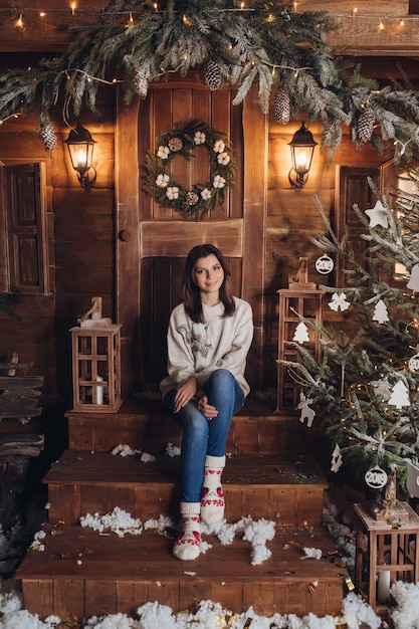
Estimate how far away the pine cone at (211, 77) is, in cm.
328.3
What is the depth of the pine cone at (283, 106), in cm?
335.9
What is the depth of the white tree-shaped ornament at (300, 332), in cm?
354.1
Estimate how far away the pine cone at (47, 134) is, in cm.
348.6
